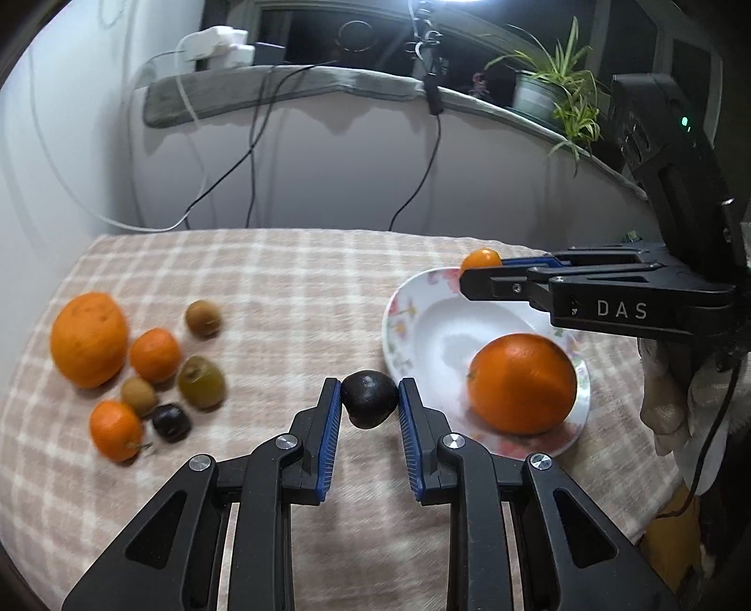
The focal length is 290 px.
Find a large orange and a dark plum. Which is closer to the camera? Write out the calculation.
Large orange: pixel (522, 383), depth: about 14.1 cm
Dark plum: pixel (370, 398), depth: about 11.4 cm
Comparison: 11.4 < 14.1
Closer to the camera: dark plum
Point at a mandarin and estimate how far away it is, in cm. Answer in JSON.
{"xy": [481, 259], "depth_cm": 15.9}
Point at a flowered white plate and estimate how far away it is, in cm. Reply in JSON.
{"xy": [423, 301], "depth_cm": 22.9}
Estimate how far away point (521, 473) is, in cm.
6.5
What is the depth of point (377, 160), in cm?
41.8
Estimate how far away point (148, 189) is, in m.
0.355
